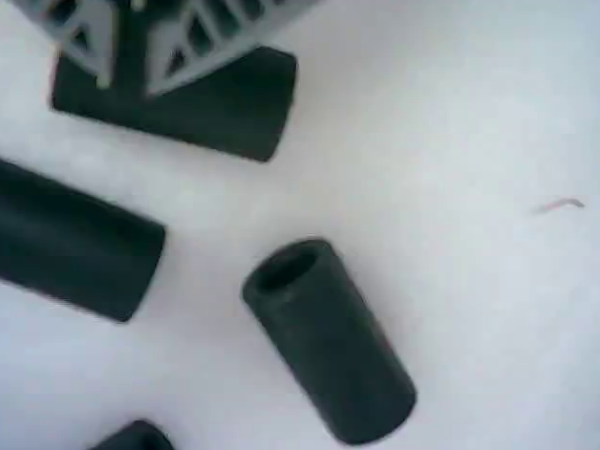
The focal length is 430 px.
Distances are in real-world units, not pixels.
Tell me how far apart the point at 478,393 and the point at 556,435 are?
29 millimetres

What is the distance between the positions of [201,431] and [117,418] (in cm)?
3.1

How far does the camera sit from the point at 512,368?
0.543 ft

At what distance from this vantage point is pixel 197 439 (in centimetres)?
15.5

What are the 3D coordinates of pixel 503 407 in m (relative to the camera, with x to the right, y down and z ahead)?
(0.074, 0.066, 0.160)

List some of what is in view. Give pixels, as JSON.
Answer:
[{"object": "black tubular sleeve", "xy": [329, 350]}]

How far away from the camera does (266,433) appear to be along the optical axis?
0.156m

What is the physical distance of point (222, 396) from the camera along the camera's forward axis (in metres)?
0.161

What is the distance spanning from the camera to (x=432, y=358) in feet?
0.548

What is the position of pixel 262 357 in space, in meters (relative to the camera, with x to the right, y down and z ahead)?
(-0.014, 0.051, 0.167)

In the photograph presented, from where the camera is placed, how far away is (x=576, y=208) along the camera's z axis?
0.191m

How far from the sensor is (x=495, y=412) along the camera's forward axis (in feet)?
0.522

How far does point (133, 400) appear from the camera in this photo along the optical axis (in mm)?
161

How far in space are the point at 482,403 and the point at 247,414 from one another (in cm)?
8.5

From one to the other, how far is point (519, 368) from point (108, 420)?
0.153 meters
